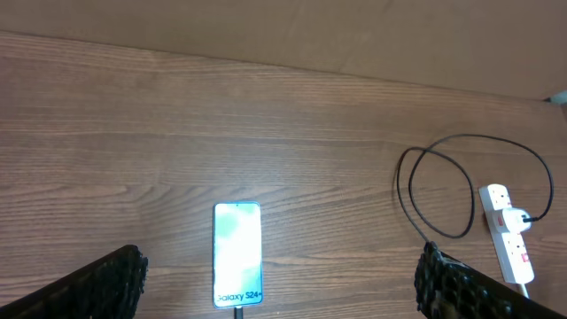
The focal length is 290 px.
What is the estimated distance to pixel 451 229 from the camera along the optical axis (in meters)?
0.603

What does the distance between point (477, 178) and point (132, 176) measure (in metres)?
0.726

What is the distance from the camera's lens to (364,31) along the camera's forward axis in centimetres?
52.6

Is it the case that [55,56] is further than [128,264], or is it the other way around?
[55,56]

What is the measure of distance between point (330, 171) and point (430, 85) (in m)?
0.379

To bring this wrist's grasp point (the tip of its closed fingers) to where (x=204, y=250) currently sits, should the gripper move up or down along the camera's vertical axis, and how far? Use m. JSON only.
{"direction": "down", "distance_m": 0.108}

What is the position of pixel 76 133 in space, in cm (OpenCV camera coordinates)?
(-32.6, -4.2, 44.8)

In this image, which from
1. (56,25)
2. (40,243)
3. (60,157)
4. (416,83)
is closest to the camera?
(40,243)

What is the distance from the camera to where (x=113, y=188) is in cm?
44.0

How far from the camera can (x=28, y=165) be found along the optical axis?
0.416 metres

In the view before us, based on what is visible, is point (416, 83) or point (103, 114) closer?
point (103, 114)

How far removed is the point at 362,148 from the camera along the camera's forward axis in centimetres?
59.9

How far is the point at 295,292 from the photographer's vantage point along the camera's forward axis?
1.549 ft

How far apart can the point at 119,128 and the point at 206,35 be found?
0.218 metres

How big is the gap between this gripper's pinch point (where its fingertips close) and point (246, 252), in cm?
38.9

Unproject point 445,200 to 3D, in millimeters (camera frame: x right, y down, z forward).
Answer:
(349, 88, 621)

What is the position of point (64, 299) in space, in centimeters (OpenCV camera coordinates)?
(-4.9, 3.1, 6.4)

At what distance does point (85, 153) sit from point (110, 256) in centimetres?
44.5

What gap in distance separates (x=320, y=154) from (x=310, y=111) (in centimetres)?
9.4

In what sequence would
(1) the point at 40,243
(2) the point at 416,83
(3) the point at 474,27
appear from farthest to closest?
(2) the point at 416,83 > (3) the point at 474,27 > (1) the point at 40,243

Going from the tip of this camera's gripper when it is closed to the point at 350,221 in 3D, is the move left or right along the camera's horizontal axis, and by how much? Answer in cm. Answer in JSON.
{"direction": "right", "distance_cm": 12.5}

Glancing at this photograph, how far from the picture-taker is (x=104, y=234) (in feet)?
1.373

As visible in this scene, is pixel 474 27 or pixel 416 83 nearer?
pixel 474 27

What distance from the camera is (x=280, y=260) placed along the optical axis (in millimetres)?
481

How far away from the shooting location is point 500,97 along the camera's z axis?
786 mm

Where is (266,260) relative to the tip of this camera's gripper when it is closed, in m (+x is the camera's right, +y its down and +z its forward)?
(-0.029, 0.131, 0.379)

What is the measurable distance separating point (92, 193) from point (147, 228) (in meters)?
0.096
